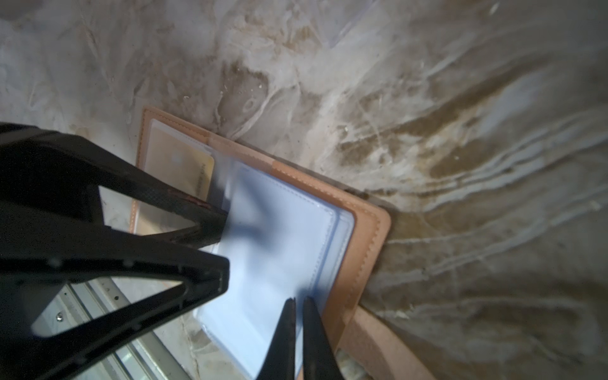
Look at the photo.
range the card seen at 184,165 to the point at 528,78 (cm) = 15.6
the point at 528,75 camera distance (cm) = 6.5
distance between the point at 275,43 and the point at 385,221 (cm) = 9.1
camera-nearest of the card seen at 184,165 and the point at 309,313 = point at 309,313
